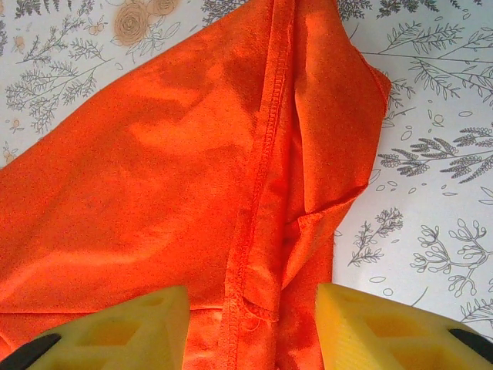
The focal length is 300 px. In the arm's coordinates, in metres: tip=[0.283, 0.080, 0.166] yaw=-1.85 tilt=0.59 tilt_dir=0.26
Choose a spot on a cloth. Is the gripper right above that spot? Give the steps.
Cloth: pixel (209, 173)
Spot straight below the gripper: (306, 245)
Offset right in the picture: about -0.080 m
Offset up in the picture: about 0.054 m
Picture right, in the arm's axes = (cos(yaw), sin(yaw)) = (cos(-1.85), sin(-1.85)) = (-0.276, -0.961)
Picture up, in the arm's axes = (-sin(yaw), cos(yaw)) = (0.961, -0.276)
Move = offset right * picture right + offset up * picture up = -0.080 * (-0.276, -0.961) + 0.054 * (0.961, -0.276) = (0.074, 0.062) m
New position = tip + move = (0.283, 0.080) + (0.074, 0.062) = (0.357, 0.142) m
Length of the move = sqrt(0.074^2 + 0.062^2) = 0.097 m
Lined up (within 0.02 m)? 0.097 >= 0.02, so no
